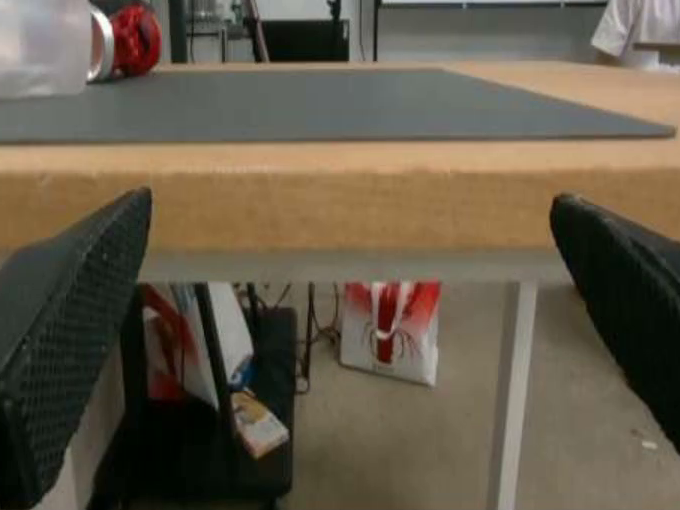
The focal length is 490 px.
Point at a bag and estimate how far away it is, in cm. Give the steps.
Location: (391, 319)
Edge pixels: (342, 330), (436, 334)
Apparent span = sqrt((436 - 342)**2 + (334 - 330)**2) = 94 px
Actual span ~ 28.6 cm
Distance = focal length * actual span / apparent span = 490 * 28.6 / 94 = 149.1 cm
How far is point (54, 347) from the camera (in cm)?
7.9
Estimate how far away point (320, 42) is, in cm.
278.0
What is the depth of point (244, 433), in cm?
112.8
